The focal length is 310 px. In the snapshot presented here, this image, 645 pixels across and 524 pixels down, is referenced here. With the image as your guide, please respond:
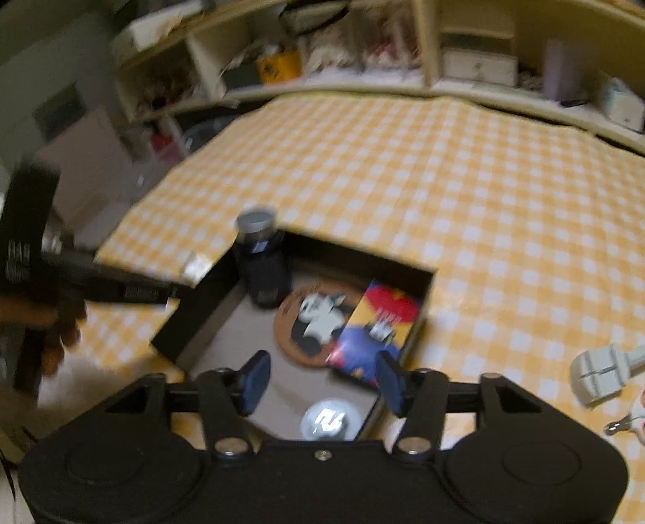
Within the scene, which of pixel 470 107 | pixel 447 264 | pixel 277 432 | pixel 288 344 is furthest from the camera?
pixel 470 107

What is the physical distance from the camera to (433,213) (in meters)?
0.376

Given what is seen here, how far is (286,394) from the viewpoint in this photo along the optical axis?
0.869 ft

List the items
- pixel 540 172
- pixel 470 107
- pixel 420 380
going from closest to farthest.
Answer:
pixel 420 380 < pixel 540 172 < pixel 470 107

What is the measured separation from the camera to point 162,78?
3.770 ft

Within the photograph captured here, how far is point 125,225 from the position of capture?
1.656 feet

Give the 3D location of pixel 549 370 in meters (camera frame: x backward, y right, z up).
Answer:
(-0.220, 0.212, -0.098)

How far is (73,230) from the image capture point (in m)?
1.135

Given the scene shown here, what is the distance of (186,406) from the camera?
0.266ft

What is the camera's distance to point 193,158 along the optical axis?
0.611 m

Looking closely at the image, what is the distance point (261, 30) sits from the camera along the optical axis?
86.6cm

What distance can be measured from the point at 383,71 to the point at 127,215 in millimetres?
653

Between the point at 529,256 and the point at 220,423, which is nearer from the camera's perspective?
the point at 220,423

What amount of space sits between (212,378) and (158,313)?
328mm

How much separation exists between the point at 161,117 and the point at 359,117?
3.282ft

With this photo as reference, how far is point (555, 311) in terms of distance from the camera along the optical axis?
0.253m

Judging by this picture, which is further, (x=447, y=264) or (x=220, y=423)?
(x=447, y=264)

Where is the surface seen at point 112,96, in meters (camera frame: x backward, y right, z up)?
(-1.422, -1.317, 1.066)

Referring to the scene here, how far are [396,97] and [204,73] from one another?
0.647 m

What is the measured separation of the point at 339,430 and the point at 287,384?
0.077 m

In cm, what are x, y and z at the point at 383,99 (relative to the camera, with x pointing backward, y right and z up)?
(-59.4, 12.9, 35.0)

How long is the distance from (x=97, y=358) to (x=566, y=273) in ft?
1.947

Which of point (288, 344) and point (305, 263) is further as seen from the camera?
point (305, 263)
